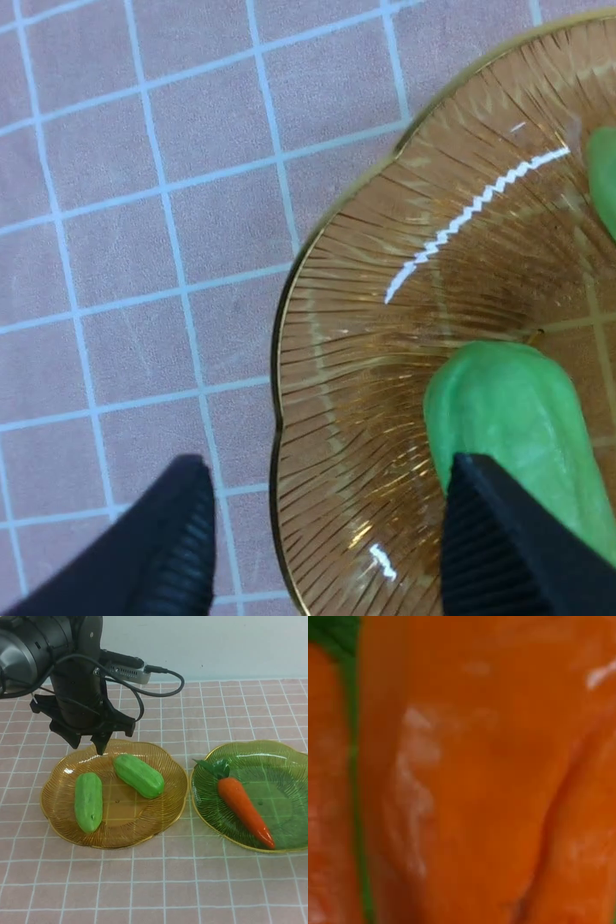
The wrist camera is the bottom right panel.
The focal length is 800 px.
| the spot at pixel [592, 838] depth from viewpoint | 3.6 in |
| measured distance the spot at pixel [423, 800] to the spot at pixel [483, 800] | 0.3 in |
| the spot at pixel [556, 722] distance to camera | 3.5 in |
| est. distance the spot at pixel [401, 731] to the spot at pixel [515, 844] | 0.7 in |
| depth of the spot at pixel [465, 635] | 3.4 in |
